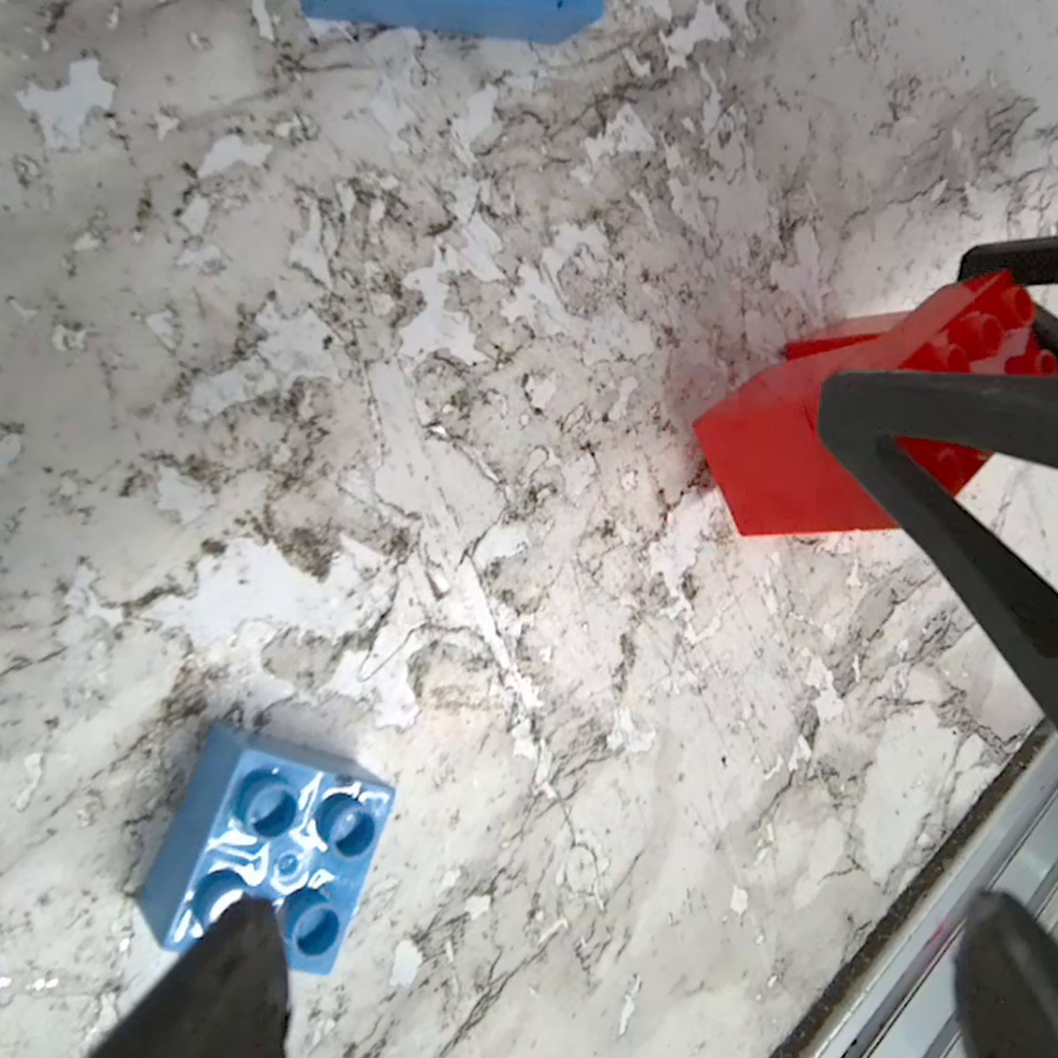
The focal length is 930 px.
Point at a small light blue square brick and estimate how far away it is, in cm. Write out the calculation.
Pixel: (277, 829)
Opposite edges: (171, 824), (361, 892)
Size in pixels = √((361 − 171)² + (892 − 824)²) = 202 px
Actual size ≈ 3.6 cm
Distance = focal length × actual size / size in pixels = 930 × 3.6 / 202 = 16.6 cm
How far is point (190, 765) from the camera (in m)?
0.18
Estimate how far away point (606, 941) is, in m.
0.23
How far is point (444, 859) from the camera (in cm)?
20.8
